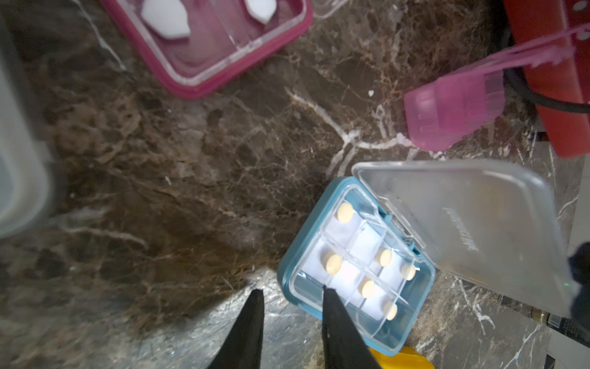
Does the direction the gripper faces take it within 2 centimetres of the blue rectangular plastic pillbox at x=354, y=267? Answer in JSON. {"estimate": false}
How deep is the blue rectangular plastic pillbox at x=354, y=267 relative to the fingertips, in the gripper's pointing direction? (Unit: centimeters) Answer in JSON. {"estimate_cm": 3.2}
